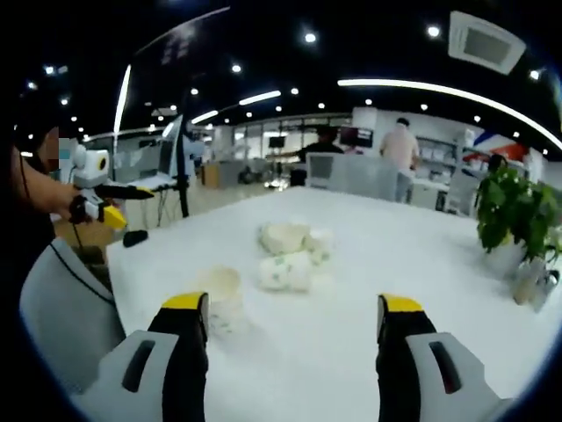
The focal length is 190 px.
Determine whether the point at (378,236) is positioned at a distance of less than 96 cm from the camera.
yes
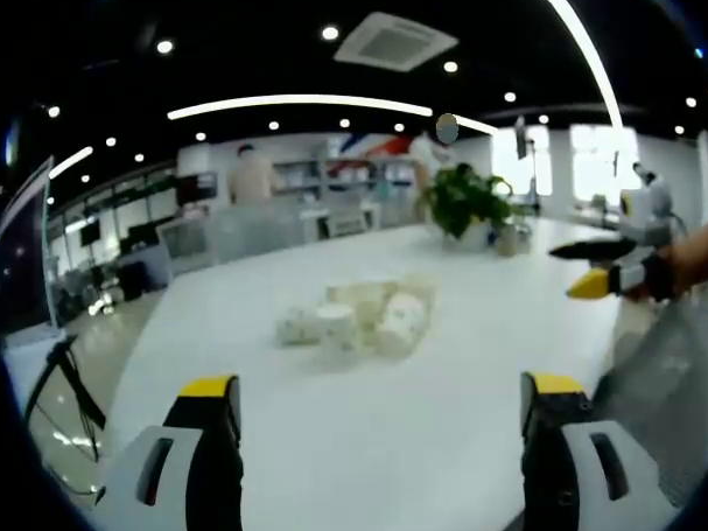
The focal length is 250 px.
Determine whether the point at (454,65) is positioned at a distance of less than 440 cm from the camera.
yes
